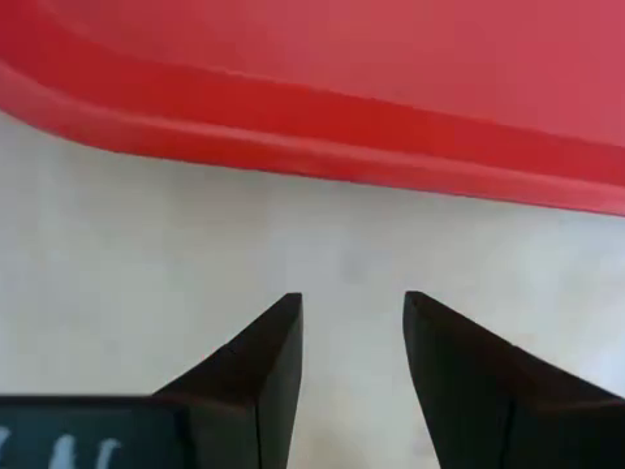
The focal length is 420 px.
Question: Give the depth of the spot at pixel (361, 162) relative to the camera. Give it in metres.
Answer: 0.118 meters

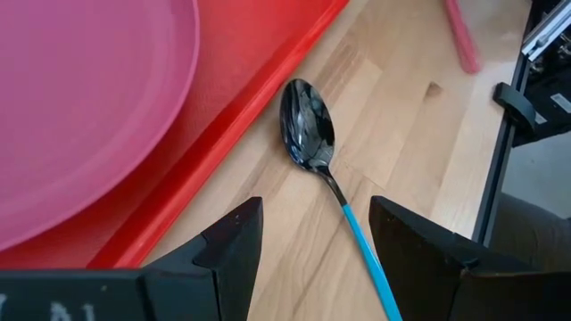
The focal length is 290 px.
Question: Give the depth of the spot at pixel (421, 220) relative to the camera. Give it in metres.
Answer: 0.083 meters

